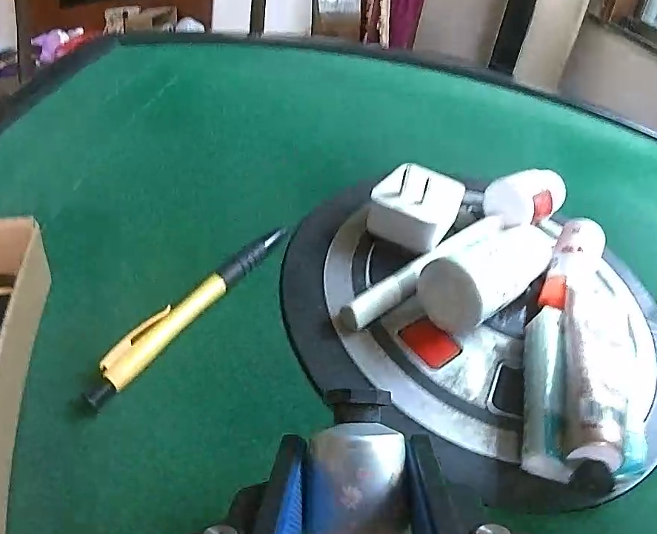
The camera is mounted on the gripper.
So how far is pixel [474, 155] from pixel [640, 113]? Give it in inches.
60.4 in
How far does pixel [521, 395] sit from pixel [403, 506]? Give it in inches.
4.1 in
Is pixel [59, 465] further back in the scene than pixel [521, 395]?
no
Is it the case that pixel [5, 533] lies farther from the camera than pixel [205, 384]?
no
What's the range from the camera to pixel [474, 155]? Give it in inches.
13.7 in
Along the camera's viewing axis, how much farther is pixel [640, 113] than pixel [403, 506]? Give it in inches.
49.5 in
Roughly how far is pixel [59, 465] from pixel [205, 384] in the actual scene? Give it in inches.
2.6 in
